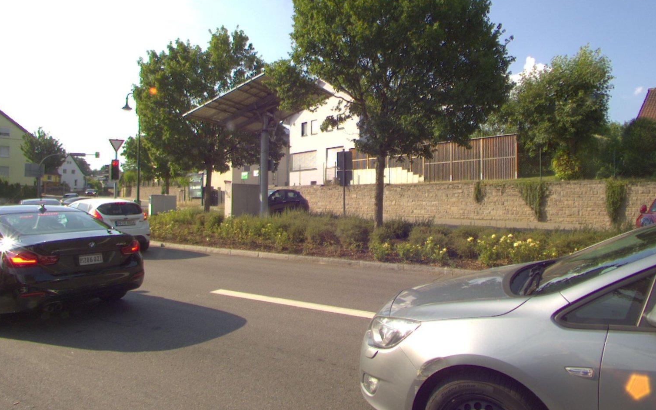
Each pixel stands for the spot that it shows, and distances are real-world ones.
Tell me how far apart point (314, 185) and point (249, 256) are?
23.4 m

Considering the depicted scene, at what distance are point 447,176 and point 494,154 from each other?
335cm

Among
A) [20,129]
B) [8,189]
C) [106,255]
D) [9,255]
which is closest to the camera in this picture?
[9,255]

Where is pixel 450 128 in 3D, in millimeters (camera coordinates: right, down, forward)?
(3087, -1842, 10733)

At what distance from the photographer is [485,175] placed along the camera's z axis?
25.6 meters

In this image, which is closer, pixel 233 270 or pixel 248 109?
pixel 233 270

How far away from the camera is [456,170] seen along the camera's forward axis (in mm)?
27010

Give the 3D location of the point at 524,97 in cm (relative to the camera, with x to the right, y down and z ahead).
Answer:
(932, -489, 2017)

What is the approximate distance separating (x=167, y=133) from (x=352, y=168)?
7.33 m

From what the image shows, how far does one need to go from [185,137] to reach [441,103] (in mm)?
10648

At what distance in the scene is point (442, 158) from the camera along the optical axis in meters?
27.7

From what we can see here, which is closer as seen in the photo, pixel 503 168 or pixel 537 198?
pixel 537 198

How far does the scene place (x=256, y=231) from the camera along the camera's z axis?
12423mm

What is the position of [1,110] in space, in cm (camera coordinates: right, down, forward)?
(-4562, -1271, 5908)

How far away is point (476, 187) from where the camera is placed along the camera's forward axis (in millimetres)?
23581

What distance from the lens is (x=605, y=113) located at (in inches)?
882

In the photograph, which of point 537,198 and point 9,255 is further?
point 537,198

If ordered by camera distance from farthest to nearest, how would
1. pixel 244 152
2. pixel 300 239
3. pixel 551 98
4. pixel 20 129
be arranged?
1. pixel 20 129
2. pixel 551 98
3. pixel 244 152
4. pixel 300 239

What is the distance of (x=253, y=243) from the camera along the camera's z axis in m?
11.5

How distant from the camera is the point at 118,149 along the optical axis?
80.9ft

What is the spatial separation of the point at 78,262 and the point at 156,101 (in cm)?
1251

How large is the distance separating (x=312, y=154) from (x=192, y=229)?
1091 inches

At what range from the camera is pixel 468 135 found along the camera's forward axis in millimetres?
10903
